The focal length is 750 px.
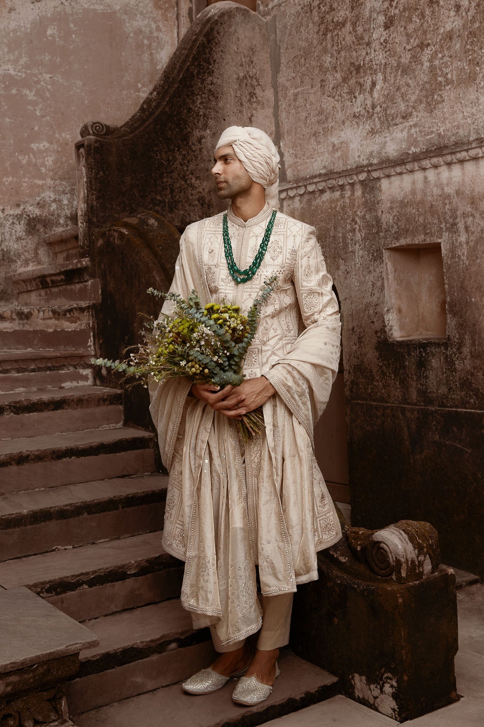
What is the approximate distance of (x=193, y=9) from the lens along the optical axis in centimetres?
699

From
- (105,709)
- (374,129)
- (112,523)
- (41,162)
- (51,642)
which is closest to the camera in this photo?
(51,642)

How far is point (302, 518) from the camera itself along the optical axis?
286 centimetres

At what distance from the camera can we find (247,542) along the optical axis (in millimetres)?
2840

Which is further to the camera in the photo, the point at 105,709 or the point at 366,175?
the point at 366,175

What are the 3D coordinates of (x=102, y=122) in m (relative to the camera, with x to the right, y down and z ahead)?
(-1.16, -2.01, 6.29)

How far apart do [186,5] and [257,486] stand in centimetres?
559

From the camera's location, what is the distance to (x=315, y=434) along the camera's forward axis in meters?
6.30

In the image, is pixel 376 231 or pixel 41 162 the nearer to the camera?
pixel 376 231

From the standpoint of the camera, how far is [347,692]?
124 inches

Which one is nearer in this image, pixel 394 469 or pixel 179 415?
pixel 179 415

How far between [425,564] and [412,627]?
25 cm

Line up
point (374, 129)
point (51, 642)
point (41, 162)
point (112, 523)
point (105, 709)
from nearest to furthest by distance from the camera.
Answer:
point (51, 642) < point (105, 709) < point (112, 523) < point (374, 129) < point (41, 162)

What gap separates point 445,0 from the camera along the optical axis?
4402 millimetres

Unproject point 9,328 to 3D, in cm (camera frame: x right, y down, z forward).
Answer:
(-161, -24, 521)

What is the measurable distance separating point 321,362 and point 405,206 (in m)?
2.20

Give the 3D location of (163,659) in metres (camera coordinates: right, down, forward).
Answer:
(-0.32, 1.20, 3.07)

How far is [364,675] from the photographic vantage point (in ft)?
10.0

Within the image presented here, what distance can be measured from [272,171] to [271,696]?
2096 millimetres

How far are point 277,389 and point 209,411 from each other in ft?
0.99

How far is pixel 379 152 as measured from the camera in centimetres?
484

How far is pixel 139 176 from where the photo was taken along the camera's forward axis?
5441 millimetres

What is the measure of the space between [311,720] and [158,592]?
87 cm
